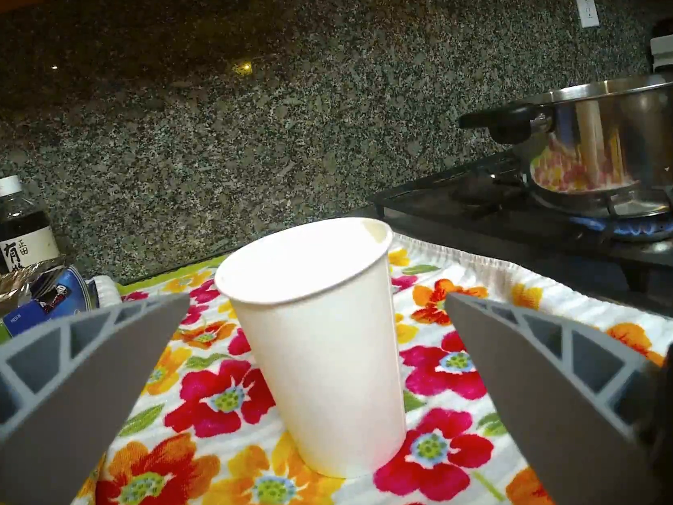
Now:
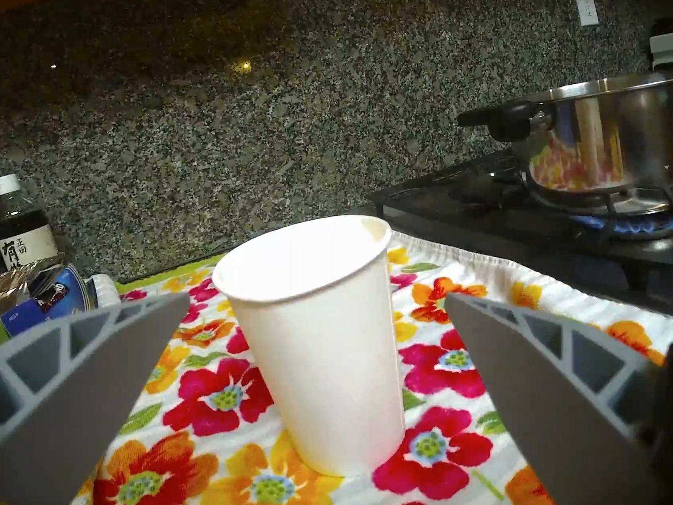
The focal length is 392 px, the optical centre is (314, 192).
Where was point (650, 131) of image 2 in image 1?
[651, 133]
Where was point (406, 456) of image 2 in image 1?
[407, 457]
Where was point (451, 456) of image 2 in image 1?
[452, 457]
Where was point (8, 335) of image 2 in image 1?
[9, 336]
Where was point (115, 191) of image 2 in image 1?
[116, 193]
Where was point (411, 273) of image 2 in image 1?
[412, 275]
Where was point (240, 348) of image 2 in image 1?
[242, 349]
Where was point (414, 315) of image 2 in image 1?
[415, 317]
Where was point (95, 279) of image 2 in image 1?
[96, 280]
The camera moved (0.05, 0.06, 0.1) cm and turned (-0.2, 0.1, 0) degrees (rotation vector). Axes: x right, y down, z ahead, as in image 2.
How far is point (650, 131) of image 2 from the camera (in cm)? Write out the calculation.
In image 1: (651, 133)
Lens distortion: too large to triangulate
Estimated depth ≈ 26.3 cm
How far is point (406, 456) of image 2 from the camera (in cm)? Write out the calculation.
In image 1: (407, 457)
Lens distortion: too large to triangulate
Estimated depth ≈ 17.5 cm
